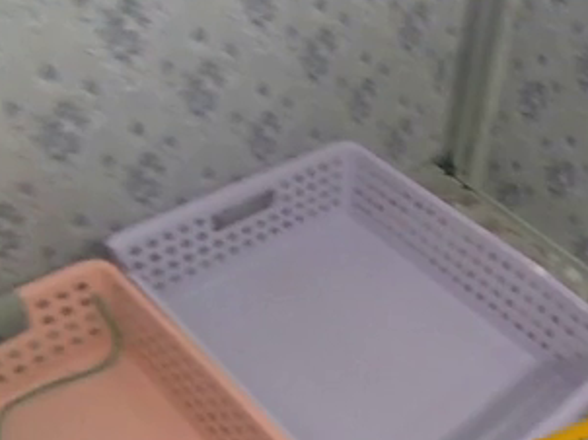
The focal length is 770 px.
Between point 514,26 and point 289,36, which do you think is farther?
point 514,26

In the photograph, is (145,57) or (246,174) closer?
(145,57)

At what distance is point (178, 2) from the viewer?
588mm

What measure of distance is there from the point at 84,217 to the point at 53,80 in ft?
0.396

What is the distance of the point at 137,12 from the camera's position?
573 millimetres

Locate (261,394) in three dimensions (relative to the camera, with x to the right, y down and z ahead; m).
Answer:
(-0.024, 0.135, 0.596)

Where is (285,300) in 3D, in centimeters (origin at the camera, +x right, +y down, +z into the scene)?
(-0.6, 7.1, 67.4)

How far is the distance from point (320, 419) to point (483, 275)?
18.9 cm

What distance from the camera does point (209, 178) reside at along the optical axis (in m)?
0.697

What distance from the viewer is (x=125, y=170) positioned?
0.640m

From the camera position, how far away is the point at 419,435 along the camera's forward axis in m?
0.566

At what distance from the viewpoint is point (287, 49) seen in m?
0.672

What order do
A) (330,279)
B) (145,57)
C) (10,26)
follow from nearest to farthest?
1. (10,26)
2. (145,57)
3. (330,279)

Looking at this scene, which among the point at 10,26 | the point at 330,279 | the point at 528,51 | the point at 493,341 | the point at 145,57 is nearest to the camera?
the point at 10,26

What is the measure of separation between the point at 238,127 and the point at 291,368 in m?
0.216

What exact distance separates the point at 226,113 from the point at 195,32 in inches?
3.22

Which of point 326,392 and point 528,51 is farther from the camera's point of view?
point 528,51

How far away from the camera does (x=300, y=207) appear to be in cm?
72.8

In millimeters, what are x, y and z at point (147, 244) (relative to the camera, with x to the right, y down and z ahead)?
(-114, 20, 632)

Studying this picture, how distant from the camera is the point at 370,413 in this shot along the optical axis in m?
0.582

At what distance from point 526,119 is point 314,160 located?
0.821ft

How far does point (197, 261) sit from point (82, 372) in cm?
13.1

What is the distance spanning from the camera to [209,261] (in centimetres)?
68.5
